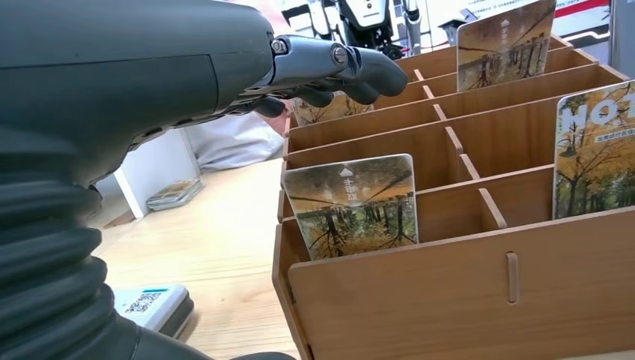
Checking: how far is the surface at (301, 133) from my camera right now? (Unit: cm)
21.8

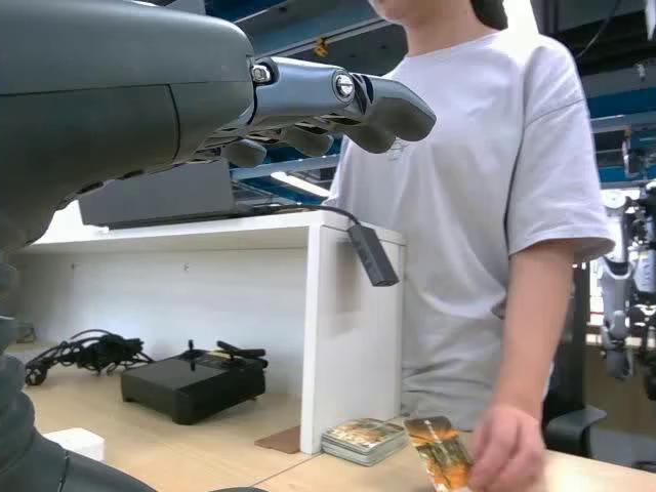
Checking: how far is the surface at (492, 332) from my camera right now? (Unit: cm)
57.9

